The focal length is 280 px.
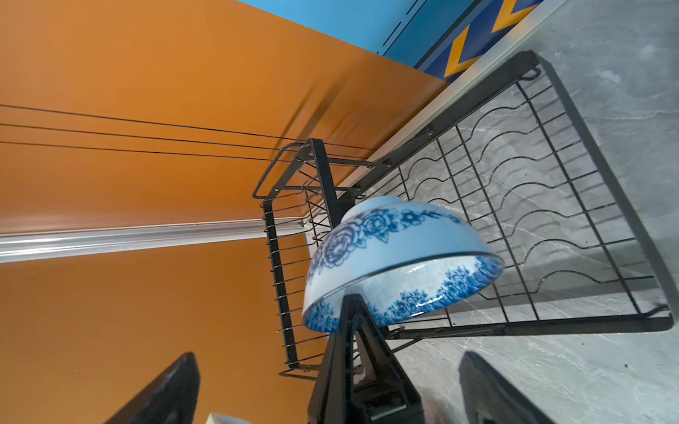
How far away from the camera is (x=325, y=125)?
50.0 cm

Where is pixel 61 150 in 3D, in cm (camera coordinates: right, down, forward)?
(-40.1, -8.3, 37.9)

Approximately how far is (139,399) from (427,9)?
16.76 inches

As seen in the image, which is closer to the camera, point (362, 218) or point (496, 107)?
point (362, 218)

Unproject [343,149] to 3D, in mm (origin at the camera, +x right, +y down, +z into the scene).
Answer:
(6, -127, 599)

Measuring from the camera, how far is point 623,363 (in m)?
0.315

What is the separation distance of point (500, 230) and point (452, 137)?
0.490ft

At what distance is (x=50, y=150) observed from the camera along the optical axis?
37.3cm

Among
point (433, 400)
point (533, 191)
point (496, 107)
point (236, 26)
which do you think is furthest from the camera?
point (433, 400)

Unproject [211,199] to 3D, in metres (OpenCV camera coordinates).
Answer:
(-0.306, -0.028, 0.646)

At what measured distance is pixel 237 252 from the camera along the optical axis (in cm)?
80.8

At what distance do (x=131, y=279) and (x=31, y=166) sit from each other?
338 mm

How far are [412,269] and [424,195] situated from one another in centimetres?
29.2

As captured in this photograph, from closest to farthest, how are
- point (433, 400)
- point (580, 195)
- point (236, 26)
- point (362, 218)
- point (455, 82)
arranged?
point (362, 218), point (236, 26), point (580, 195), point (455, 82), point (433, 400)

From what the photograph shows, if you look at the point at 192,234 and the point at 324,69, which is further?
the point at 192,234

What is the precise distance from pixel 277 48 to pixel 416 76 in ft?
0.761

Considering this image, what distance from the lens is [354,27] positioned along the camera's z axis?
0.338 metres

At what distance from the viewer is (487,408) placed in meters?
0.081

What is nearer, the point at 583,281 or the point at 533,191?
the point at 583,281

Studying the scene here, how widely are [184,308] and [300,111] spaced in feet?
1.833

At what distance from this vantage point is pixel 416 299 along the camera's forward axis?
22.1cm

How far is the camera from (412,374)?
21.64 inches

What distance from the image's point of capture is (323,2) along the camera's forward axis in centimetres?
29.9
